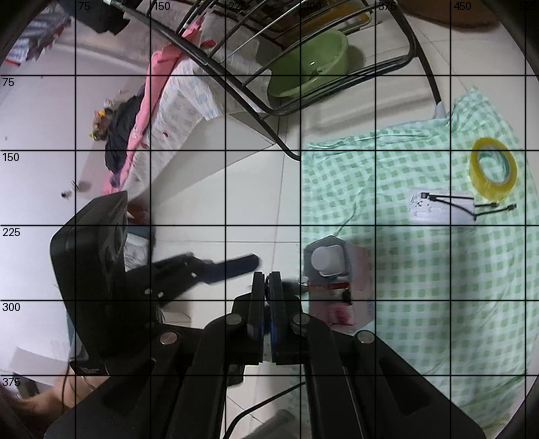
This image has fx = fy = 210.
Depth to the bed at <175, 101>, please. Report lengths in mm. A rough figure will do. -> It's 496 mm away.
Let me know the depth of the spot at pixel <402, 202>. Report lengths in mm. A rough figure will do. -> Maybe 365 mm.
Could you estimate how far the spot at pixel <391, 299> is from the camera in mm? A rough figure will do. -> Maybe 345 mm.
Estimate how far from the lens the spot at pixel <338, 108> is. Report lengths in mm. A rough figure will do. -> Roughly 538 mm.
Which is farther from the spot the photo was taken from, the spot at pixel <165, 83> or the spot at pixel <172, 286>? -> The spot at pixel <165, 83> is the more distant one.
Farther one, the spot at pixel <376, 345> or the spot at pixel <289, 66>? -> I'd go with the spot at pixel <289, 66>.
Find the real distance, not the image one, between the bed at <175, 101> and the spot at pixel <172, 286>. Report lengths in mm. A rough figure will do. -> Estimated: 570 mm.
